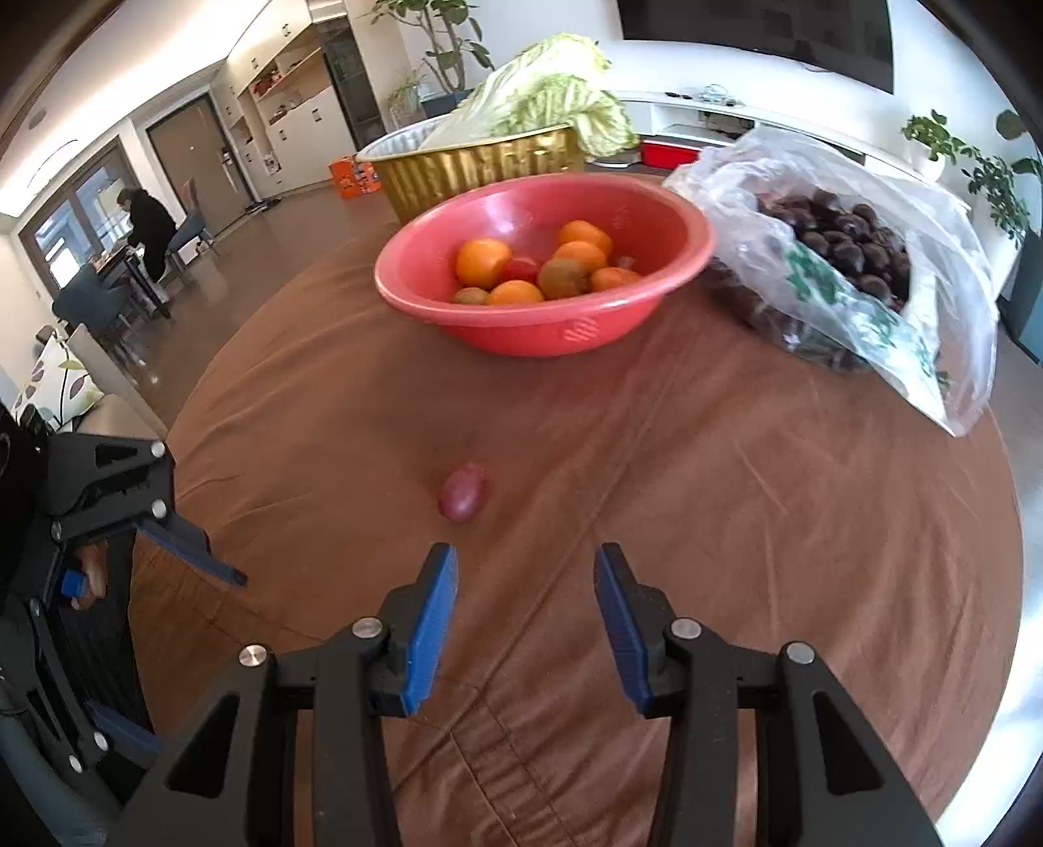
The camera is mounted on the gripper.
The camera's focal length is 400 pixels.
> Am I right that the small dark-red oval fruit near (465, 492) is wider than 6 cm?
No.
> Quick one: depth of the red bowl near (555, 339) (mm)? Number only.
183
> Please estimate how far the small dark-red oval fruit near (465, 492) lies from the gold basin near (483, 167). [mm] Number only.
268
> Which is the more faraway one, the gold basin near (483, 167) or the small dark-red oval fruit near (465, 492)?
gold basin
